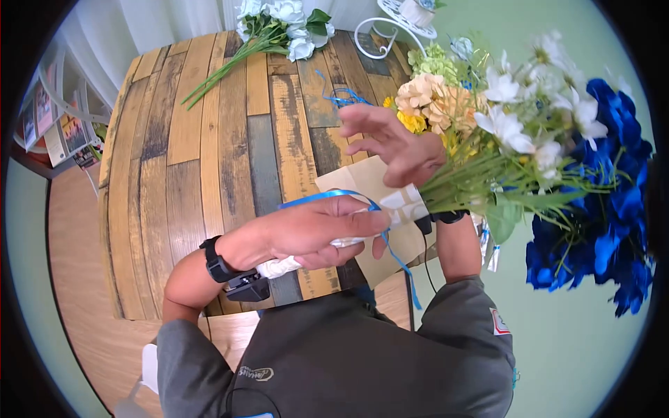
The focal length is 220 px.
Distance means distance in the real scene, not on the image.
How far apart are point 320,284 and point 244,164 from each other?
0.29 metres

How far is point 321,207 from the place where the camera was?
19.8 centimetres

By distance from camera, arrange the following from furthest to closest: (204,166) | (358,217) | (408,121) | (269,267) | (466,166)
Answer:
1. (408,121)
2. (204,166)
3. (269,267)
4. (358,217)
5. (466,166)

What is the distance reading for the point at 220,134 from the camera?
1.332ft

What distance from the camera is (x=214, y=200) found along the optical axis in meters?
0.38

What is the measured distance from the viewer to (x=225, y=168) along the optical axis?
0.40 meters

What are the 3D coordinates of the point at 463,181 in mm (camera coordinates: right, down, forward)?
(101, -22, 149)

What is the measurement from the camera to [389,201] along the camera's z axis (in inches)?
7.16

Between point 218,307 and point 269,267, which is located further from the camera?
point 218,307

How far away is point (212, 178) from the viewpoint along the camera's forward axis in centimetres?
38.5

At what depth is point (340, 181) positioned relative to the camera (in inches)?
17.64

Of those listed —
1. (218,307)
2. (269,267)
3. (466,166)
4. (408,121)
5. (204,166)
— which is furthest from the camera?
(408,121)

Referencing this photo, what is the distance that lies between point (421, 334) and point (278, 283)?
27.2 cm

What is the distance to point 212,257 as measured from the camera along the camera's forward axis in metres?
0.23

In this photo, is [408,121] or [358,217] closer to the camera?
[358,217]

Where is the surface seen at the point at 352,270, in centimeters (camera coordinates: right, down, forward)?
(3.3, 12.9, 43.1)

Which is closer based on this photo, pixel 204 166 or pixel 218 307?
pixel 218 307

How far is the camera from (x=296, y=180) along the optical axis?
435mm

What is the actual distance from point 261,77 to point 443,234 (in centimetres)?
54.8

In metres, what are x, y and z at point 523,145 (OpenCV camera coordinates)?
(0.132, -0.044, 0.103)

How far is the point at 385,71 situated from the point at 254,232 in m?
0.65

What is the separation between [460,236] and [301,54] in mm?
575

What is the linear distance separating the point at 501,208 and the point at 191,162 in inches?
20.38
